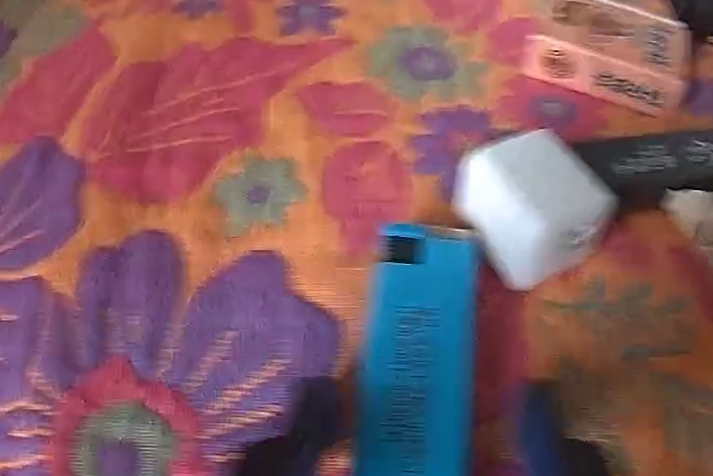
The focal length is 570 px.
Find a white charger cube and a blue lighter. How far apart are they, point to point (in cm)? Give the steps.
White charger cube: pixel (536, 206), depth ~ 12.9 cm
Blue lighter: pixel (412, 446), depth ~ 10.9 cm
Offset across the image ~ 5.6 cm
Depth offset = 12.9 - 10.9 = 2.0 cm
Straight-line distance = sqrt(offset across the image**2 + depth offset**2) = sqrt(5.6**2 + 2.0**2) = 5.9 cm
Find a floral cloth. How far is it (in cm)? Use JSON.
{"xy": [90, 277], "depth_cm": 13.8}
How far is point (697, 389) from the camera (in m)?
0.13
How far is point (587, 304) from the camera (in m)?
0.14
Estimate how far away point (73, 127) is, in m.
0.17
